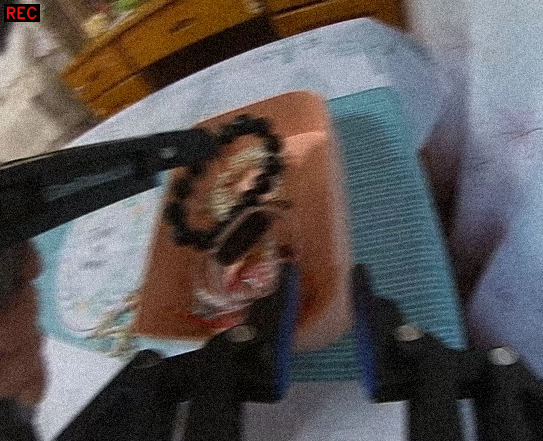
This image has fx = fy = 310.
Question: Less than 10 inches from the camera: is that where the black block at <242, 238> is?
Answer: yes

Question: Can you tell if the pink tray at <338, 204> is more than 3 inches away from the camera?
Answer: yes

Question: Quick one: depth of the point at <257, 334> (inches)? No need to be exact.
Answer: 3

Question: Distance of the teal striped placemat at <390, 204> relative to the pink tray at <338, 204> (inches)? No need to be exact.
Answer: 2

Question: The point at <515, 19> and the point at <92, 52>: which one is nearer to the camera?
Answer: point at <515, 19>

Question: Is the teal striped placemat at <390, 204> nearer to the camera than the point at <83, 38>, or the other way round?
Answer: teal striped placemat at <390, 204>

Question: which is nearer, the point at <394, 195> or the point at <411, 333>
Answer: point at <411, 333>

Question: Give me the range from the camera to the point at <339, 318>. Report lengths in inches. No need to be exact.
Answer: 6

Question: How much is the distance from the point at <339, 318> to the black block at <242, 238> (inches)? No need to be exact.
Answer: 3

